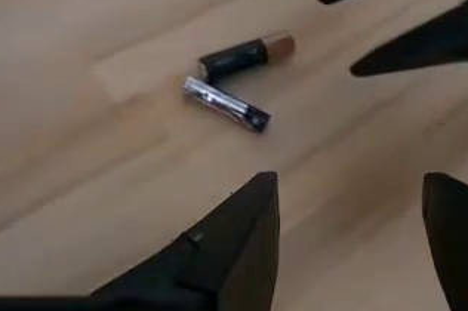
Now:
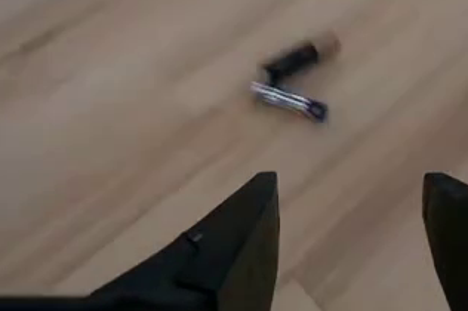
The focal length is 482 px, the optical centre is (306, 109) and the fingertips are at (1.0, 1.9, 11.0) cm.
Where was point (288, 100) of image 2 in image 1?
[226, 103]
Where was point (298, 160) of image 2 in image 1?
[233, 168]
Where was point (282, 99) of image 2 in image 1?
[218, 102]
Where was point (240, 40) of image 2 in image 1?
[179, 26]
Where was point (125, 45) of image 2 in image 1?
[38, 10]
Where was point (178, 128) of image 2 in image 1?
[93, 114]
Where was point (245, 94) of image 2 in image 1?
[176, 88]
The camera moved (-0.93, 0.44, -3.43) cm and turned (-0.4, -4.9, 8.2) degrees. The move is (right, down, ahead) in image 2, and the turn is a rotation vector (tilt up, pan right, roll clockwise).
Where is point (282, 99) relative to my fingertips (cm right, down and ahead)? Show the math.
In image 1: (218, 102)
Lens distortion: small
With the camera's turn undone = (218, 102) rotated by (0.4, 4.9, -8.2) degrees = (260, 108)
Parallax in x = 260 − 282 = -22 px
Pixels from centre = 260 − 306 = -46 px
Depth = (focal length × move right − pixels from centre × move ahead) ÷ parallax = (482 × (-0.93) − (-46) × (-3.43)) ÷ (-22) = (-448.26 − 157.78) ÷ (-22) = -606.04 ÷ (-22) = 27.5 cm
Right of the camera = (x − centre x) × depth ÷ focal length = (282 − 306) × 27.5 ÷ 482 = -1.4 cm
Down from the camera = (y − centre y) × depth ÷ focal length = (99 − 109) × 27.5 ÷ 482 = -0.6 cm
From the fingertips = (right, down, depth) − fingertips = (-1.4, -0.6, 27.5) − (1.0, 1.9, 11.0) = (-2.4, -2.5, 16.5) cm
Between the fingers? no
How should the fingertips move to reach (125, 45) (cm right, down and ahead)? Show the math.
In image 1: (38, 10)
Lens distortion: small
With the camera's turn undone = (38, 10) rotated by (0.4, 4.9, -8.2) degrees = (78, 46)
Parallax in x = 78 − 125 = -47 px
Pixels from centre = 78 − 306 = -228 px
Depth = (focal length × move right − pixels from centre × move ahead) ÷ parallax = (482 × (-0.93) − (-228) × (-3.43)) ÷ (-47) = (-448.26 − 782.04) ÷ (-47) = -1230.3 ÷ (-47) = 26.2 cm
Right of the camera = (x − centre x) × depth ÷ focal length = (125 − 306) × 26.2 ÷ 482 = -9.8 cm
Down from the camera = (y − centre y) × depth ÷ focal length = (45 − 109) × 26.2 ÷ 482 = -3.5 cm
From the fingertips = (right, down, depth) − fingertips = (-9.8, -3.5, 26.2) − (1.0, 1.9, 11.0) = (-10.8, -5.4, 15.2) cm
Between the fingers? no
